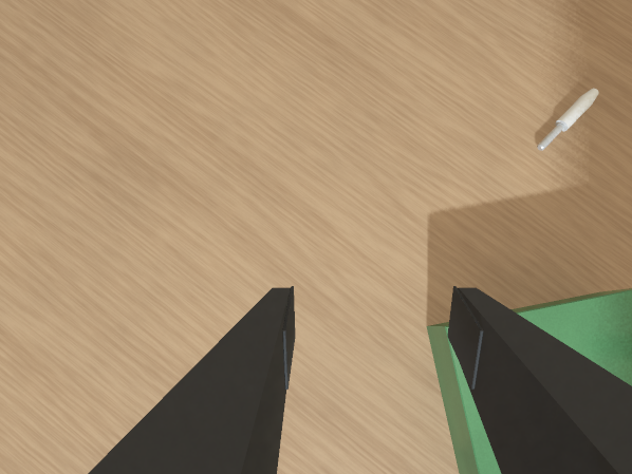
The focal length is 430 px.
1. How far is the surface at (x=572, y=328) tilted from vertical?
Roughly 90 deg.
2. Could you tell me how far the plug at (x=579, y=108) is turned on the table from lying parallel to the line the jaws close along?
Roughly 45 deg.
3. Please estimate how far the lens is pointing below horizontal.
Roughly 78 deg.
